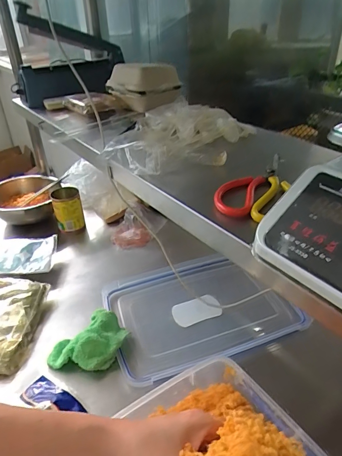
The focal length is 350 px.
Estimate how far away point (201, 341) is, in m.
0.675
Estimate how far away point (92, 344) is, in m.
0.585
